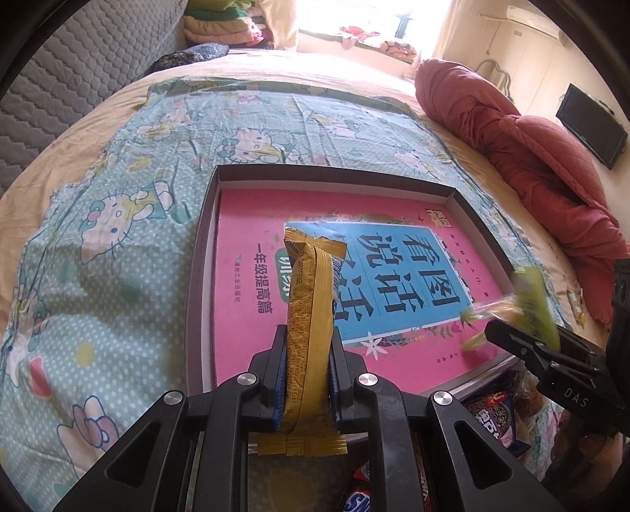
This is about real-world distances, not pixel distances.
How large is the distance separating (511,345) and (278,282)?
18.2 cm

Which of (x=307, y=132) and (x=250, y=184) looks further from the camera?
(x=307, y=132)

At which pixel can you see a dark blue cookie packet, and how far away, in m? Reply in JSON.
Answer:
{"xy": [492, 418], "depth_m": 0.108}

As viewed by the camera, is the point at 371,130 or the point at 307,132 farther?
the point at 371,130

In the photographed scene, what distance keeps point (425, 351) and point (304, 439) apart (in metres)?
0.12

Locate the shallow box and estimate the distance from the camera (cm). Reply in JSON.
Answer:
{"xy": [205, 244], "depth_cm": 16.2}

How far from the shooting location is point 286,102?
405mm

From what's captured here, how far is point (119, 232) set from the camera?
163mm

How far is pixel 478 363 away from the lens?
16.0 cm

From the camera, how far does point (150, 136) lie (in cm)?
26.6

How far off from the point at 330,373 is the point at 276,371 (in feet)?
0.07

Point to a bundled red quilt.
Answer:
(512,130)

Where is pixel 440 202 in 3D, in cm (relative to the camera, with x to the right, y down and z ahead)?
(17.8, -9.3, 29.1)

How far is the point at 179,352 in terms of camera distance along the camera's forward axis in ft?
0.43

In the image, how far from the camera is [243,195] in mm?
219

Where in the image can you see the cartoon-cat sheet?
(99,205)

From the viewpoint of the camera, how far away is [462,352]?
165 mm

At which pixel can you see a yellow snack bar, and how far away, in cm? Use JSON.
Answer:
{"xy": [311, 315], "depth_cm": 10.0}

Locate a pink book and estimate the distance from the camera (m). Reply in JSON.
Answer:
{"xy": [244, 221], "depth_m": 0.203}

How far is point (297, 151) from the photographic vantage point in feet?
0.98

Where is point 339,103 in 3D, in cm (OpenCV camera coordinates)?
(6.8, -38.9, 46.8)

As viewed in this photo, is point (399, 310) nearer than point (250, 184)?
Yes

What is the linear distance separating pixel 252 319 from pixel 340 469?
111 millimetres
